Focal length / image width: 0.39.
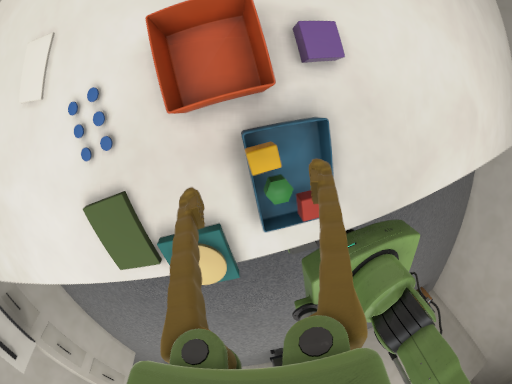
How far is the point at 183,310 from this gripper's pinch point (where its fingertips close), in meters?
0.126

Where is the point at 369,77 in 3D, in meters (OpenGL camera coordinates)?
(0.225, 0.227, -0.301)

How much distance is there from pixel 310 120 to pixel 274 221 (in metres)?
0.196

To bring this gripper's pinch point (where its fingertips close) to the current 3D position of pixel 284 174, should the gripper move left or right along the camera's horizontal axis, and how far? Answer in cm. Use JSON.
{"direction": "right", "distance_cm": 5.3}

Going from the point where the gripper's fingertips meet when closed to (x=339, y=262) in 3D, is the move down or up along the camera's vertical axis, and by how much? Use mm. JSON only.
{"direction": "down", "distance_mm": 32}

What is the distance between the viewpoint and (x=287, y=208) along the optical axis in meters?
0.387

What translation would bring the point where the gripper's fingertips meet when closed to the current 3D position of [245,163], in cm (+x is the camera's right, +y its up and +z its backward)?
(-1.7, 4.4, -17.1)

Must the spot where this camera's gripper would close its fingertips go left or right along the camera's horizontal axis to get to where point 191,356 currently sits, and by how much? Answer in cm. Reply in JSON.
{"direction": "left", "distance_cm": 1.7}

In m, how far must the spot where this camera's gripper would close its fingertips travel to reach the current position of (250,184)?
0.188

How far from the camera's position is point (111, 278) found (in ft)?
1.375

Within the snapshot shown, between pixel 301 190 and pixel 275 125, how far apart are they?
0.470ft

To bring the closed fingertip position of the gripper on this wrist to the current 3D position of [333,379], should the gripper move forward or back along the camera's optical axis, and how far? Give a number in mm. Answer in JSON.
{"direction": "back", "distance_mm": 151}

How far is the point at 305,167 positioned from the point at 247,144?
0.379ft

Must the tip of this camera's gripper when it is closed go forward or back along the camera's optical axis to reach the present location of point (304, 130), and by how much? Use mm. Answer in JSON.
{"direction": "forward", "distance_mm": 157}

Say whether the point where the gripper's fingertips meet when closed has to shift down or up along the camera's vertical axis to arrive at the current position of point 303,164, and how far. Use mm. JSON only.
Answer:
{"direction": "up", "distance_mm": 45}

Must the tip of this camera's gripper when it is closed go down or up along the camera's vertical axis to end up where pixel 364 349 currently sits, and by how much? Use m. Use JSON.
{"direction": "down", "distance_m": 0.037}

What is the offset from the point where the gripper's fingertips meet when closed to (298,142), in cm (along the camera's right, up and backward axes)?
(7.7, 8.2, -16.4)

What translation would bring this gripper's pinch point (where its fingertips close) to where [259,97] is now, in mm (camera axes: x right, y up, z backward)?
(7, 151, -129)

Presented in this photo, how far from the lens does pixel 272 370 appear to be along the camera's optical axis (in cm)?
2.8

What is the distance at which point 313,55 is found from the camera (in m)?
0.251
